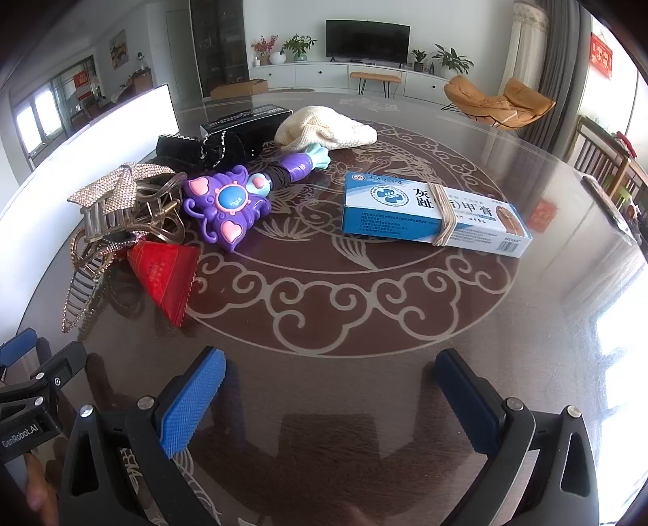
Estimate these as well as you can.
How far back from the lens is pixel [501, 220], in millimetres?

That's 133 mm.

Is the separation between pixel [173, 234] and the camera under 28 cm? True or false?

true

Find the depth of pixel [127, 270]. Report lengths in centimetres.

About 14.2 cm from the camera.

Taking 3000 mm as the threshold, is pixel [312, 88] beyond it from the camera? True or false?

false

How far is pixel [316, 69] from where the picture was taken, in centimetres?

Depth: 195.7 cm.

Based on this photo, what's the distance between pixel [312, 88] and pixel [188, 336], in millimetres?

Estimated: 2933 mm.

